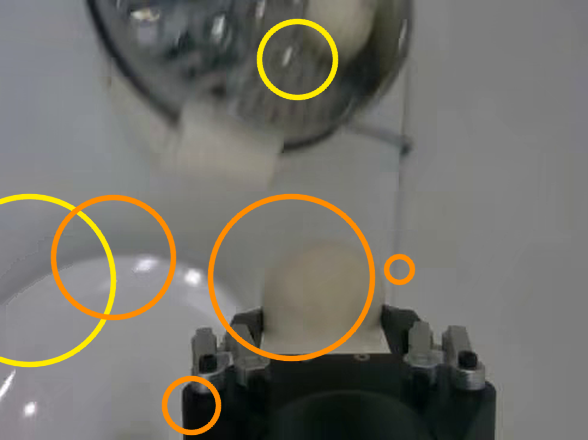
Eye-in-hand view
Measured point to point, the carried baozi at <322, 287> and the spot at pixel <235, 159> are 15.2 centimeters apart.
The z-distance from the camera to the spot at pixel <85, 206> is 45.2 centimeters.
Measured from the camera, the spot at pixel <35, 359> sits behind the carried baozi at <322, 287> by 18.8 centimeters.
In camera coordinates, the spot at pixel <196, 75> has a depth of 37.0 centimeters.
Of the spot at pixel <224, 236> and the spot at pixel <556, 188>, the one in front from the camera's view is the spot at pixel <556, 188>.
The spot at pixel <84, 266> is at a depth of 42.3 centimeters.
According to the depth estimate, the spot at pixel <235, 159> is 32.6 centimeters from the camera.
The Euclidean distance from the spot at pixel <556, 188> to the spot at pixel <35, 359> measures 58.1 centimeters.
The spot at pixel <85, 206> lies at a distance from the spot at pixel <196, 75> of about 20.5 centimeters.
